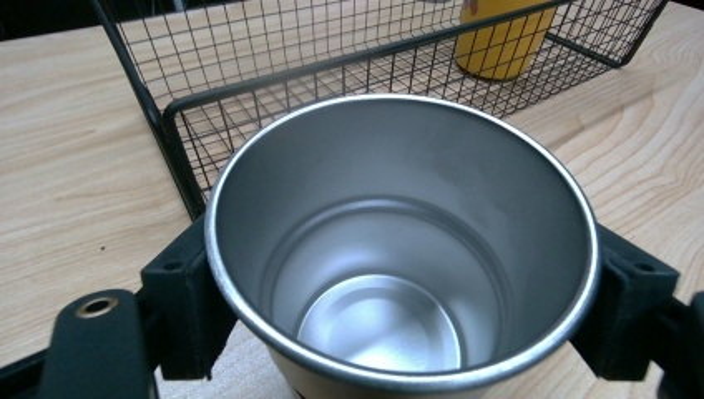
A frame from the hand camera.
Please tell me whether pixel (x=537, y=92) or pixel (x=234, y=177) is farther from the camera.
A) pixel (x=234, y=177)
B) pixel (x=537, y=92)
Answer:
B
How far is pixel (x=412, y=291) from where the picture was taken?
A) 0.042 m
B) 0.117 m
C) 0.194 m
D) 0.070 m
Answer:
B
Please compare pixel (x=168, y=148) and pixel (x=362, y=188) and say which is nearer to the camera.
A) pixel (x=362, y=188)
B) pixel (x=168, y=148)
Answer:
A
